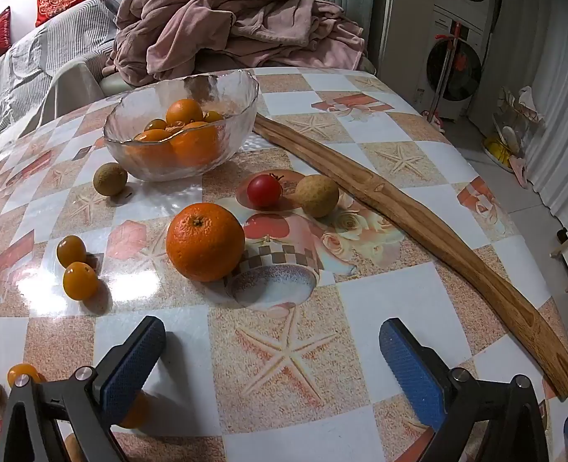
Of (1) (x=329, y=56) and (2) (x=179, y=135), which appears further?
(1) (x=329, y=56)

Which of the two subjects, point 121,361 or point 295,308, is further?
point 295,308

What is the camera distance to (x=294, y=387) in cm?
9.4

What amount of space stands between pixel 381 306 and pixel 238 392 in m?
0.080

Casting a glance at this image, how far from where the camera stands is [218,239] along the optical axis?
10.8 centimetres

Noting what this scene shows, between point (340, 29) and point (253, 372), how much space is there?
2.928ft

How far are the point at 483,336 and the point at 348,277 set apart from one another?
9.3 cm

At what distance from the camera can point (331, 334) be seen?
110 mm

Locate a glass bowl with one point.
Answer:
[181,127]

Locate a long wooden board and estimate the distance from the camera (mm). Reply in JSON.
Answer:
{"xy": [404, 219], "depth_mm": 144}

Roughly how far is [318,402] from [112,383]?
0.264 feet

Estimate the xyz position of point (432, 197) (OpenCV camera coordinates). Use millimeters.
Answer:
(115, -27, 174)

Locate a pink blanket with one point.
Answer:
(236, 14)

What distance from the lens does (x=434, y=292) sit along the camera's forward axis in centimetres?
12.4

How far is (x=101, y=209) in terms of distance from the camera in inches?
6.11

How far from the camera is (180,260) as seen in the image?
10.7 centimetres

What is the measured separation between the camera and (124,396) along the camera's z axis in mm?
61

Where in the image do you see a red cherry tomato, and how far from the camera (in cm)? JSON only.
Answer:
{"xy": [265, 190], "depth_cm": 14.9}

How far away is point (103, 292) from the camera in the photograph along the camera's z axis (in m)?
0.115

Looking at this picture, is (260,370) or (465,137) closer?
(260,370)

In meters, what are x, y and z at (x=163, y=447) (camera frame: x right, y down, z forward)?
(-0.050, 0.091, 0.071)
